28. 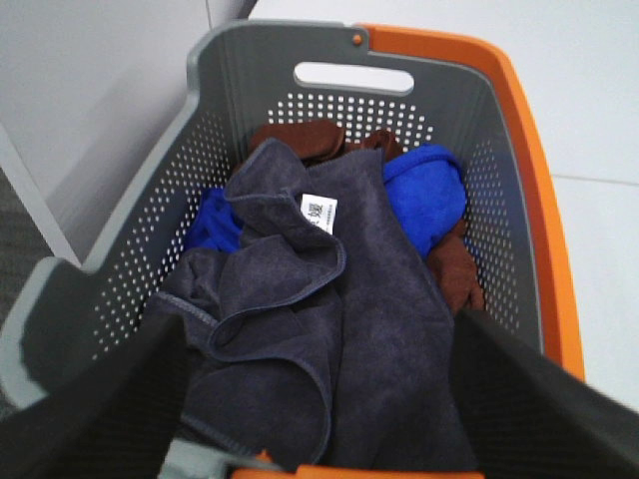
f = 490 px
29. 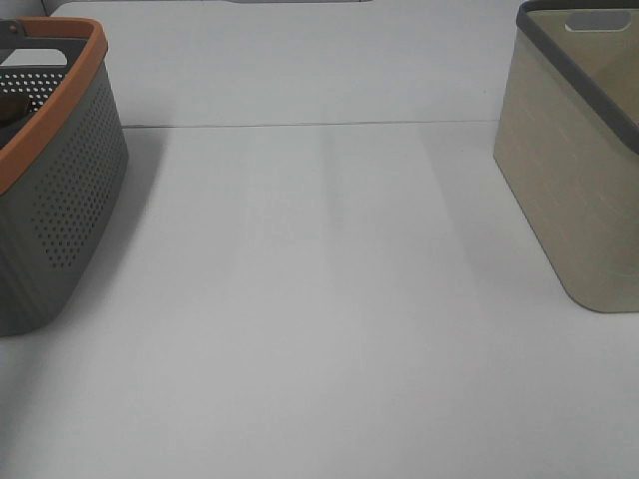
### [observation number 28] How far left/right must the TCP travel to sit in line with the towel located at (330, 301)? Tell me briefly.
Maybe 1.2 centimeters to the right.

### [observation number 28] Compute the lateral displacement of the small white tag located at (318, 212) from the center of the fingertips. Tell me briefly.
It comes to 0.4 centimeters to the right.

